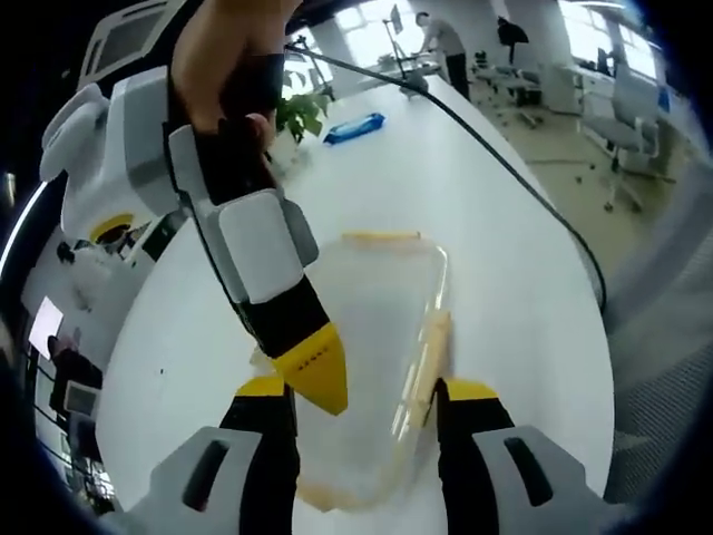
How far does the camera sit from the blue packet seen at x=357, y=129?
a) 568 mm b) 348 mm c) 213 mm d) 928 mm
a)

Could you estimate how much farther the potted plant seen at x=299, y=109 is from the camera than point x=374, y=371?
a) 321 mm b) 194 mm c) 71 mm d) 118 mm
a)

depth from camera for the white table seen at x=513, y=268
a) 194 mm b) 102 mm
a)

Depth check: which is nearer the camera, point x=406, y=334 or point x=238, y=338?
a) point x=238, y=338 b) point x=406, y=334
b)

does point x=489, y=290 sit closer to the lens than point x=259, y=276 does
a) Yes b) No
b)

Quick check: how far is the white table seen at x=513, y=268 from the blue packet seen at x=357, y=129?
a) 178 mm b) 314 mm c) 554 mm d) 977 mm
c)

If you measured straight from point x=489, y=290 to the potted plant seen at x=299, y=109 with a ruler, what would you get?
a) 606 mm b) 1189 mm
a)

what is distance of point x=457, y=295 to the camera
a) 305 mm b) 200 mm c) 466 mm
b)

